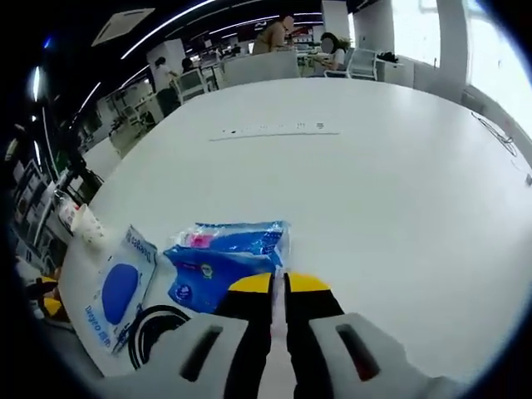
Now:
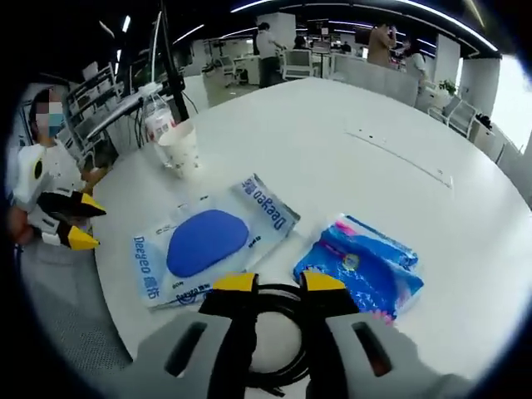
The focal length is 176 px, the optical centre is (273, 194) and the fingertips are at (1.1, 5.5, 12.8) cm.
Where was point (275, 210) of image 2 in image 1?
[143, 248]
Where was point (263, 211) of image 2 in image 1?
[139, 251]
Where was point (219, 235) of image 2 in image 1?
[123, 283]
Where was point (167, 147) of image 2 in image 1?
[76, 230]
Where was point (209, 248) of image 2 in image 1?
[121, 296]
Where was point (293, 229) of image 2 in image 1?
[158, 257]
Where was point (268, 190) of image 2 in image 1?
[138, 233]
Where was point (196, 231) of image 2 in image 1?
[112, 286]
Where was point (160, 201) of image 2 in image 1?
[90, 274]
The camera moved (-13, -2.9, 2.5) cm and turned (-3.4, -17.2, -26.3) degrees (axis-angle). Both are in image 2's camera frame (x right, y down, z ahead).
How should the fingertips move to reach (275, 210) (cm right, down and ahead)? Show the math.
Same point in image 1: (143, 248)
Lens distortion: too large to triangulate
Depth by eye ≈ 20.9 cm
Right of the camera = (x - centre x) * depth / focal length = (275 - 273) * 20.9 / 176 = 0.2 cm
Down from the camera = (y - centre y) * depth / focal length = (210 - 194) * 20.9 / 176 = 1.9 cm
From the fingertips = (right, down, depth) - fingertips = (0.2, 1.9, 20.9) - (1.1, 5.5, 12.8) = (-0.9, -3.6, 8.1) cm
Would closing now pinch that exact spot? no
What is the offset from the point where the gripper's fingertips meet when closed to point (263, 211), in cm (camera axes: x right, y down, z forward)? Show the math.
Same point in image 1: (139, 251)
Lens distortion: too large to triangulate
Depth by eye ≈ 21.4 cm
Right of the camera = (x - centre x) * depth / focal length = (263 - 273) * 21.4 / 176 = -1.2 cm
Down from the camera = (y - centre y) * depth / focal length = (211 - 194) * 21.4 / 176 = 2.1 cm
From the fingertips = (right, down, depth) - fingertips = (-1.2, 2.1, 21.4) - (1.1, 5.5, 12.8) = (-2.3, -3.4, 8.6) cm
Would closing now pinch that exact spot? no
